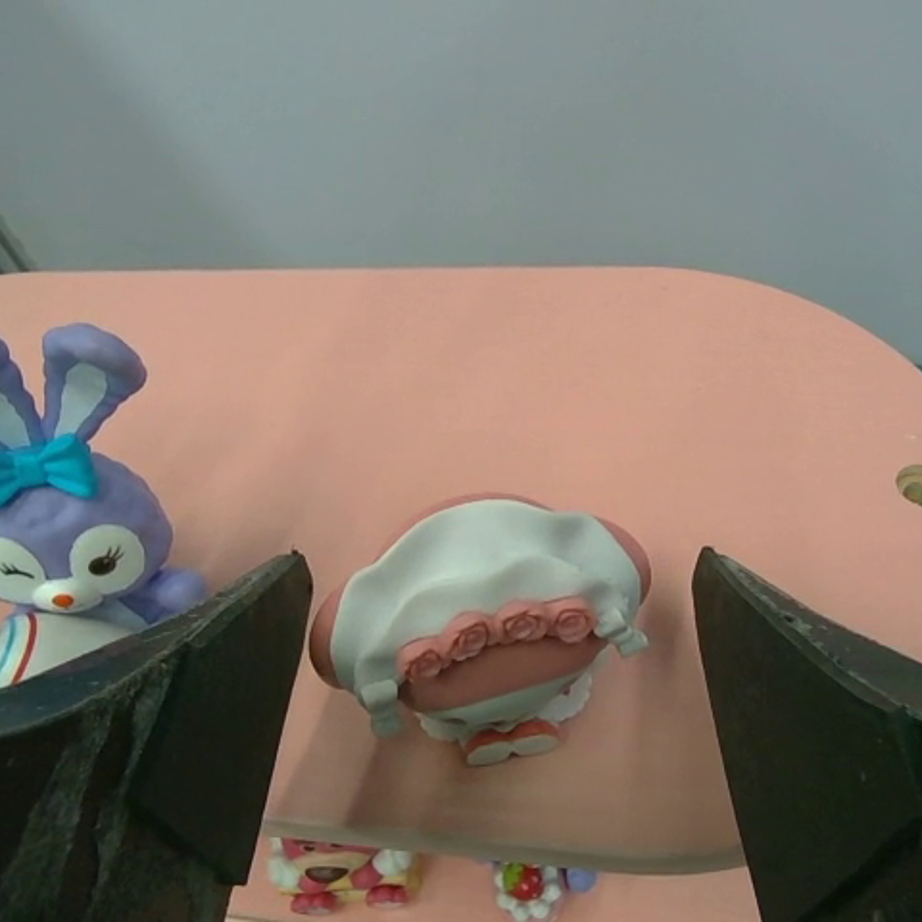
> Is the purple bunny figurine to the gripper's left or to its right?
left
